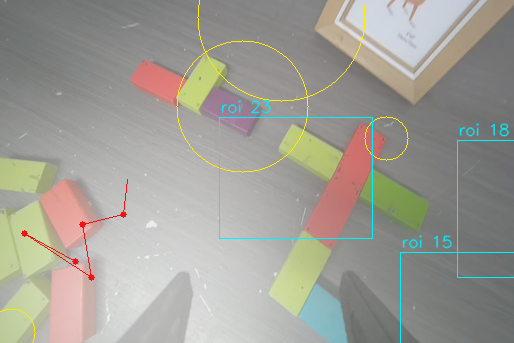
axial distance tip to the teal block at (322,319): 5 cm
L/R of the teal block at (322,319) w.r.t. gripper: right
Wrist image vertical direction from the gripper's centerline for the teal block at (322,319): down
